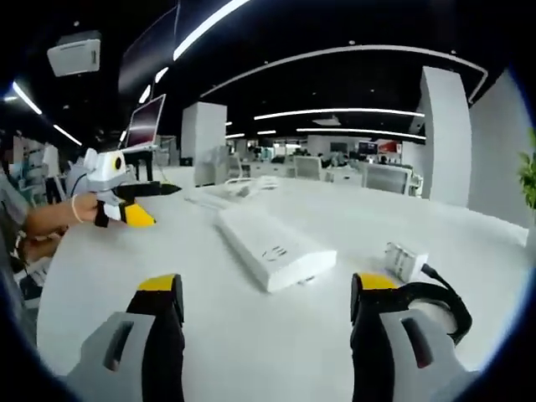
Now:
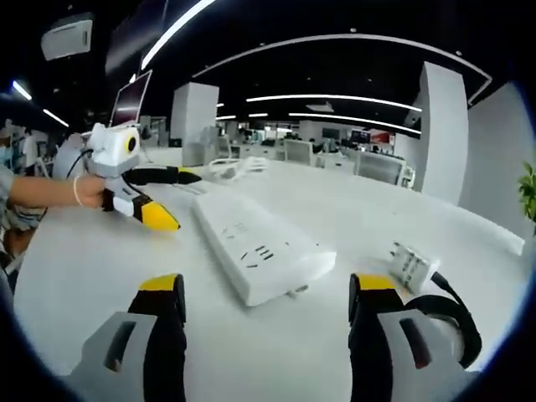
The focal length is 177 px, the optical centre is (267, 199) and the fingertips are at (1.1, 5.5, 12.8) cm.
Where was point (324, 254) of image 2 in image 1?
[326, 252]
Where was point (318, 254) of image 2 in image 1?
[320, 252]
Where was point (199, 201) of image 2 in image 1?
[221, 216]
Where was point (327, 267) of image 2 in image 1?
[328, 263]
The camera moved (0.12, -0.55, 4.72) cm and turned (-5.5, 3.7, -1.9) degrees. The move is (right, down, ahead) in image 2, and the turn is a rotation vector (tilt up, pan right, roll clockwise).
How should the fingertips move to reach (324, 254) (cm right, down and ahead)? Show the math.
Match in image 1: (326, 252)
Lens distortion: small
Corrected for the turn = (326, 252) rotated by (5.5, -3.7, 1.9) degrees = (311, 235)
Shift in y = 235 - 254 = -19 px
Pixels from centre = 235 - 199 = 36 px
Depth = (focal length · move down - pixels from centre · move ahead) / shift = (177 · (-0.55) - 36 · 4.72) / (-19) = (-97.35 - 169.92) / (-19) = -267.27 / (-19) = 14.1 cm
Right of the camera ≈ 4.9 cm
Down from the camera ≈ 4.7 cm
Offset = (right, down, depth) - fingertips = (4.9, 4.7, 14.1) - (1.1, 5.5, 12.8) = (3.8, -0.8, 1.3) cm
Would closing now pinch that exact spot? maybe
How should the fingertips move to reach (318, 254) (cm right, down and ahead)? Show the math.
Match in image 1: (320, 252)
Lens distortion: small
Corrected for the turn = (320, 252) rotated by (5.5, -3.7, 1.9) degrees = (305, 235)
Shift in y = 235 - 254 = -19 px
Pixels from centre = 235 - 199 = 36 px
Depth = (focal length · move down - pixels from centre · move ahead) / shift = (177 · (-0.55) - 36 · 4.72) / (-19) = (-97.35 - 169.92) / (-19) = -267.27 / (-19) = 14.1 cm
Right of the camera ≈ 4.4 cm
Down from the camera ≈ 4.7 cm
Offset = (right, down, depth) - fingertips = (4.4, 4.7, 14.1) - (1.1, 5.5, 12.8) = (3.3, -0.8, 1.3) cm
Would closing now pinch that exact spot? maybe
